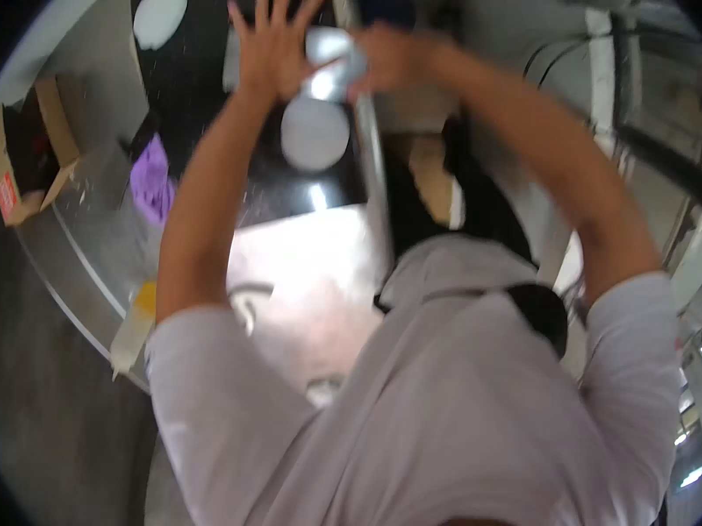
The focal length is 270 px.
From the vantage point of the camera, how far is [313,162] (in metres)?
0.37

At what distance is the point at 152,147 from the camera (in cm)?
34.0

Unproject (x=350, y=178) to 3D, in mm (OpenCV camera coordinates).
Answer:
(-2, -134, 414)

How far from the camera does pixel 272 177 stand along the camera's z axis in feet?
1.29

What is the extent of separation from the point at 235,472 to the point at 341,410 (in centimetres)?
9.6

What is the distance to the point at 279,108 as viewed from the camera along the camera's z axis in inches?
13.00

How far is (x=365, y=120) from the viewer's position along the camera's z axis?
363mm

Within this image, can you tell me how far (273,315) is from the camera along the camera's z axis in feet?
2.02

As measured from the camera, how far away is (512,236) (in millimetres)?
581

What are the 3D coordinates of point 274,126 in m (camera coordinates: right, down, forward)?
(-0.110, -0.195, 0.341)

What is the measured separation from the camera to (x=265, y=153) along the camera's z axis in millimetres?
364

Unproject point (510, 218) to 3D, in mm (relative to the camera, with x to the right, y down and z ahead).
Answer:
(419, -124, 617)

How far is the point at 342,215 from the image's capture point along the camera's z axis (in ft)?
1.71
